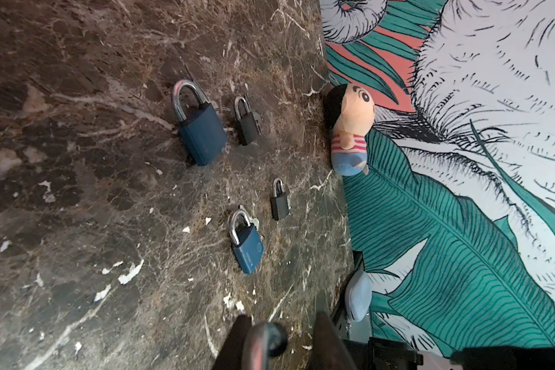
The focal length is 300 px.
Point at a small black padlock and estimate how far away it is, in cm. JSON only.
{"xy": [279, 203], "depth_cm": 40.3}
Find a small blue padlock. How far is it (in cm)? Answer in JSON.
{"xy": [201, 131], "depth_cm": 27.2}
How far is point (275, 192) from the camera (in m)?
0.397
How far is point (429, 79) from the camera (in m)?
0.669
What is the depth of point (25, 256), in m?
0.163
